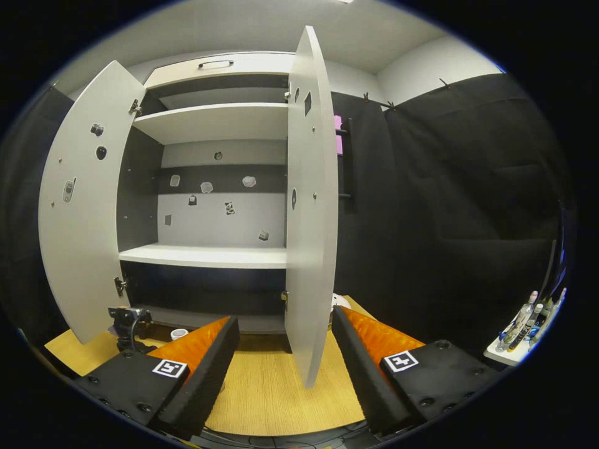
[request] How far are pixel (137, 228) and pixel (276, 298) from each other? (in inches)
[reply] Around 22.3 in.
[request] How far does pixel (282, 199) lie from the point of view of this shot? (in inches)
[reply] 29.1 in, roughly.
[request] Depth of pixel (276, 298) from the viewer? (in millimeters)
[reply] Maybe 664 mm.
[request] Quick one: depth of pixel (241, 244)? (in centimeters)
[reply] That's 72.4 cm.
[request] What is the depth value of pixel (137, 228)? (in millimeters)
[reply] It's 512 mm away.
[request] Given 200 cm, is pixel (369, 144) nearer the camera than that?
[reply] Yes
